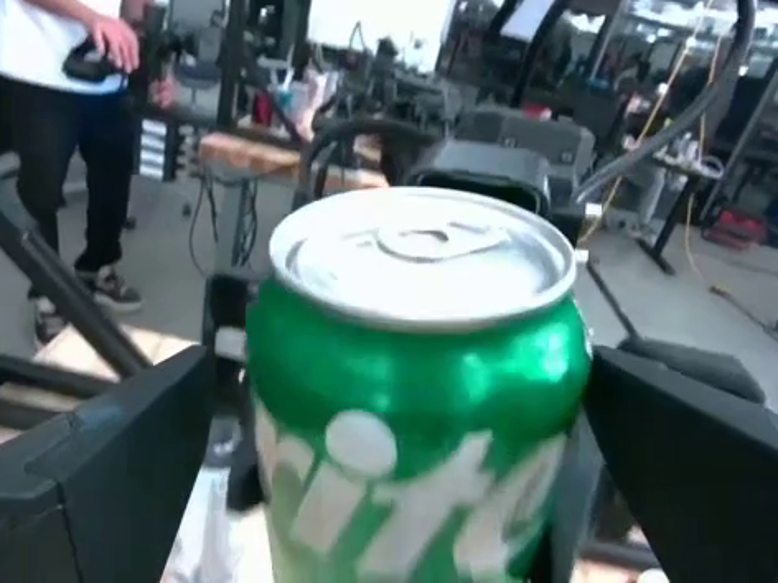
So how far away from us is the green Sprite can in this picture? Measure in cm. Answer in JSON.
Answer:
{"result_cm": 7.9}
